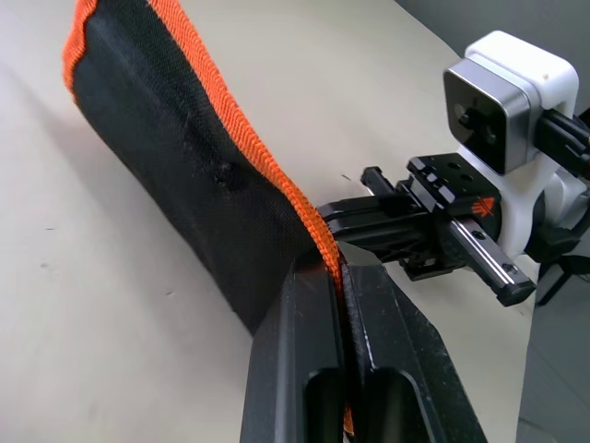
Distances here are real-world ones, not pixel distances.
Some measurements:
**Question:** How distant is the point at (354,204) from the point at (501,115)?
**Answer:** ~7.1 centimetres

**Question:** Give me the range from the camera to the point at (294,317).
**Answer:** ~6.5 centimetres

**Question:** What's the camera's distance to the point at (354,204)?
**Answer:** ~17.5 centimetres

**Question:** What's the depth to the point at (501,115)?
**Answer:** ~13.9 centimetres

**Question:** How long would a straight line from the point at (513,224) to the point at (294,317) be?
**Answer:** ~15.9 centimetres

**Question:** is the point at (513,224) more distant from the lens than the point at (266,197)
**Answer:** yes

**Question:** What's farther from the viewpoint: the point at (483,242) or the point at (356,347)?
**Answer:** the point at (483,242)

